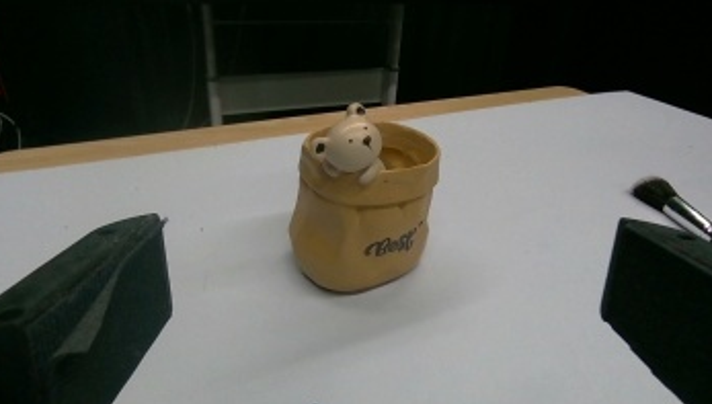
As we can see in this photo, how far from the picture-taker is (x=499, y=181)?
0.391 metres

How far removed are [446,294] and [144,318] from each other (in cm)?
21.0

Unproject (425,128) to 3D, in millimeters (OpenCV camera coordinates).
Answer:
(75, -80, 488)

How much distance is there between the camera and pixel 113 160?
37.7 cm

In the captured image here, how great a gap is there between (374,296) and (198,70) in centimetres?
156.7

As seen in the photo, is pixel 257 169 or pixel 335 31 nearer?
pixel 257 169

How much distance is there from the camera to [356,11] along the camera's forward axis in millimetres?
1768

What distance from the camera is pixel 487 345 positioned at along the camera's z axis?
0.231 m

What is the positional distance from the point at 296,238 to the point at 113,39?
4.784ft

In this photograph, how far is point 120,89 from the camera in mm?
1467

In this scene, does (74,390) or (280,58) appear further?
(280,58)

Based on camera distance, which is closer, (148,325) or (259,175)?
(148,325)

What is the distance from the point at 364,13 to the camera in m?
1.779

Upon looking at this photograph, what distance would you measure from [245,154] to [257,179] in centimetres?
4.9

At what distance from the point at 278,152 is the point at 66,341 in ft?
1.175

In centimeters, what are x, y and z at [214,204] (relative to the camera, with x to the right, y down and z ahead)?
(-10.5, 0.2, 32.9)

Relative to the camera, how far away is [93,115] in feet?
5.015

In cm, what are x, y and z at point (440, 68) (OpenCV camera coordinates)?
(37.2, -59.1, 199.7)

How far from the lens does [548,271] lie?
0.288m

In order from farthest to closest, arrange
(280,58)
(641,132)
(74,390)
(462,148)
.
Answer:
1. (280,58)
2. (641,132)
3. (462,148)
4. (74,390)

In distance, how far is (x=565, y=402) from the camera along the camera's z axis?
0.671 feet

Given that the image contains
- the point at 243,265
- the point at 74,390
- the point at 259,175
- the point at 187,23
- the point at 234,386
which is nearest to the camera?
the point at 74,390

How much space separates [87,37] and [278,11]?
647mm
